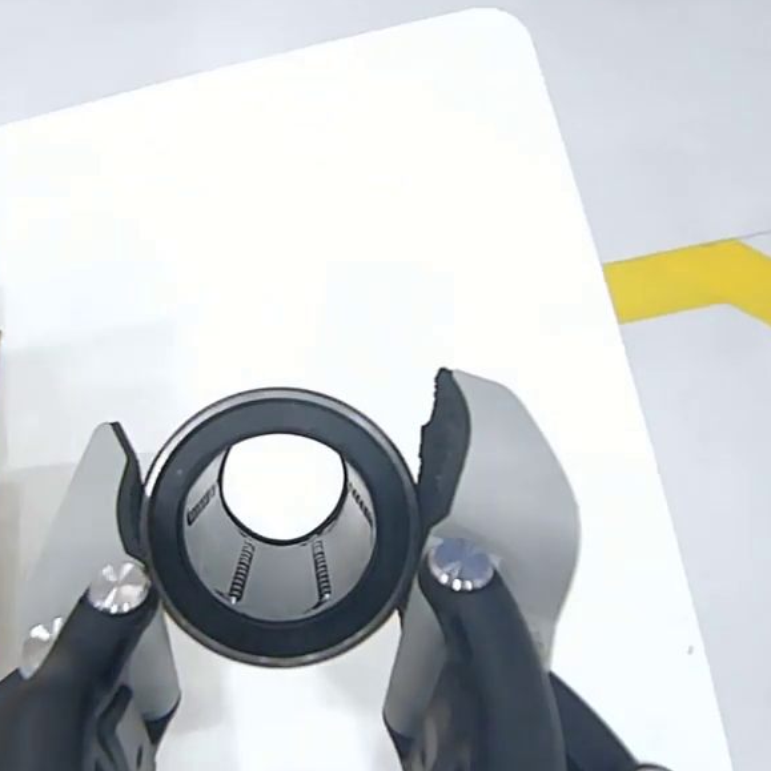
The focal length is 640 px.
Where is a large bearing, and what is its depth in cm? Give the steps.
Pixel: (252, 597)
Endpoints: (282, 389), (282, 665)
Apparent span = 665 - 389 = 276 px
True span ≈ 4.8 cm
Depth = focal length · true span / apparent span = 640 · 4.8 / 276 = 11.1 cm
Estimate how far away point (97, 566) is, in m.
0.092
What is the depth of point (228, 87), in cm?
40.3
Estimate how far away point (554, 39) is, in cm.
105.2
